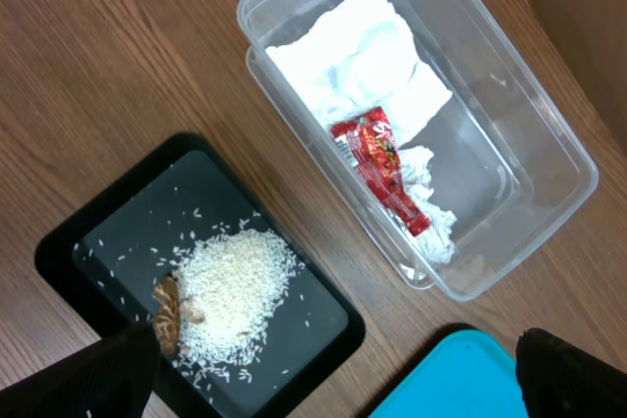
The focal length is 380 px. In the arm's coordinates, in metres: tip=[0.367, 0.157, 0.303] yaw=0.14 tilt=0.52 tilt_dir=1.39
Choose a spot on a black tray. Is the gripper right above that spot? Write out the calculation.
Black tray: at (180, 181)
Going straight down, the gripper lands at: (286, 253)
Gap right in the picture ≈ -0.109 m
Gap up in the picture ≈ 0.073 m
Picture right, in the arm's axes = (cos(yaw), sin(yaw)) = (cos(0.14), sin(0.14)) = (0.990, 0.140)
Picture up, in the arm's axes = (-sin(yaw), cos(yaw)) = (-0.140, 0.990)
Move = gap right * picture right + gap up * picture up = -0.109 * (0.990, 0.140) + 0.073 * (-0.140, 0.990) = (-0.118, 0.057) m
Goal = tip + move = (0.367, 0.157) + (-0.118, 0.057) = (0.249, 0.214) m
Length of the move = sqrt((-0.118)^2 + 0.057^2) = 0.131 m
Lined up (within 0.02 m)? 0.131 >= 0.02, so no
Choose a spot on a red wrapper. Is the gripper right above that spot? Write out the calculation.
Red wrapper: at (364, 135)
Going straight down, the gripper lands at: (286, 253)
Gap right in the picture ≈ 0.072 m
Gap up in the picture ≈ 0.120 m
Picture right, in the arm's axes = (cos(yaw), sin(yaw)) = (cos(0.14), sin(0.14)) = (0.990, 0.140)
Picture up, in the arm's axes = (-sin(yaw), cos(yaw)) = (-0.140, 0.990)
Move = gap right * picture right + gap up * picture up = 0.072 * (0.990, 0.140) + 0.120 * (-0.140, 0.990) = (0.054, 0.129) m
Goal = tip + move = (0.367, 0.157) + (0.054, 0.129) = (0.421, 0.286) m
Length of the move = sqrt(0.054^2 + 0.129^2) = 0.140 m
Lined up (within 0.02 m)? 0.140 >= 0.02, so no
